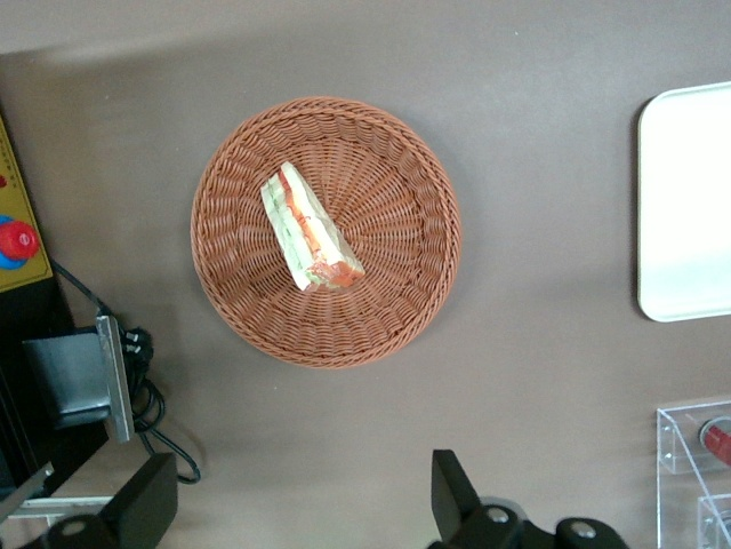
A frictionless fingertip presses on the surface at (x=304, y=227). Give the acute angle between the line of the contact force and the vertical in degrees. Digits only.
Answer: 40
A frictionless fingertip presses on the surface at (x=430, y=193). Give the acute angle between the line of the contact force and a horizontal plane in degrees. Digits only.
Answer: 25
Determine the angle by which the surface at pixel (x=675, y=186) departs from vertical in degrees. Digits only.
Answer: 90
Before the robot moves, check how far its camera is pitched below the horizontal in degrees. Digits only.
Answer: 77
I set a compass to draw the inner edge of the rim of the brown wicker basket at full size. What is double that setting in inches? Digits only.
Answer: 10.8
